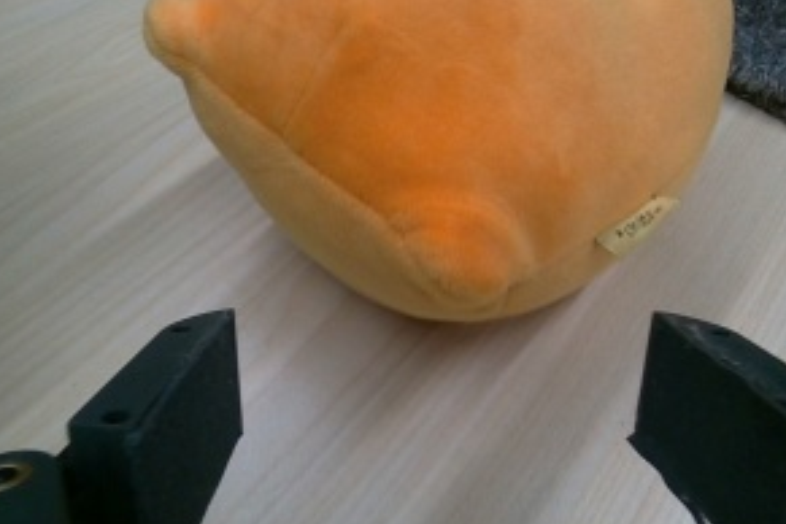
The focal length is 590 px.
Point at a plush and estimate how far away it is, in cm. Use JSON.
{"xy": [449, 131], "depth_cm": 12.3}
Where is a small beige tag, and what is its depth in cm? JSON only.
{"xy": [625, 236], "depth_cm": 14.8}
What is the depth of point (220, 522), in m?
0.149
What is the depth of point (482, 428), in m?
0.164
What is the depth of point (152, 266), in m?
0.196
